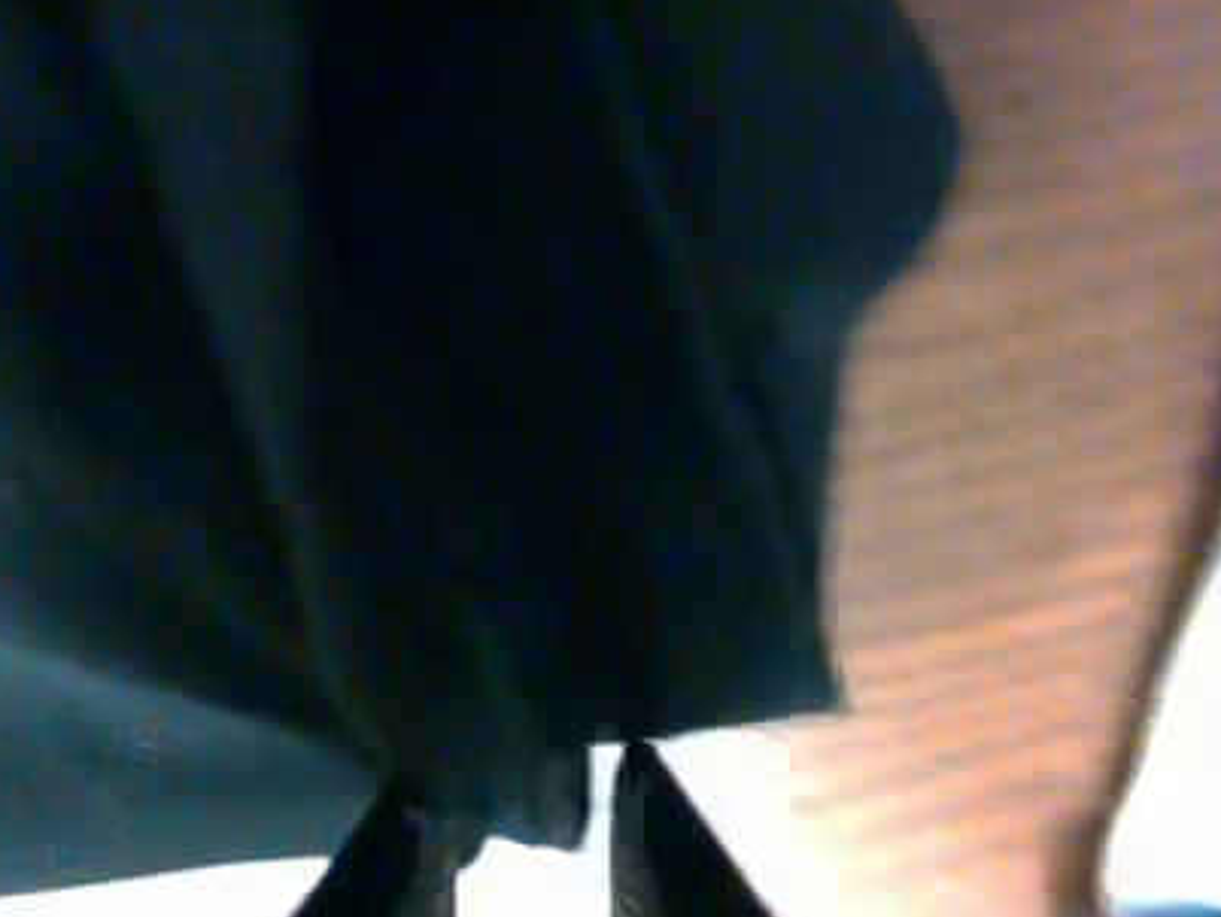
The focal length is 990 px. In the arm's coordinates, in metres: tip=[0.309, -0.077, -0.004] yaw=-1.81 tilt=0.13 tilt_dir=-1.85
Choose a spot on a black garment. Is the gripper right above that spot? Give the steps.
Black garment: at (226, 286)
Where the gripper would land: (525, 762)
Error right in the picture ≈ -0.024 m
Error up in the picture ≈ 0.051 m
Picture right, in the arm's axes = (cos(yaw), sin(yaw)) = (cos(-1.81), sin(-1.81)) = (-0.237, -0.972)
Picture up, in the arm's axes = (-sin(yaw), cos(yaw)) = (0.972, -0.237)
Move = error right × picture right + error up × picture up = -0.024 × (-0.237, -0.972) + 0.051 × (0.972, -0.237) = (0.055, 0.011) m
Goal = tip + move = (0.309, -0.077) + (0.055, 0.011) = (0.364, -0.066) m
Length of the move = √(0.055² + 0.011²) = 0.056 m
Lined up (within 0.02 m)? 0.056 ≥ 0.02, so no
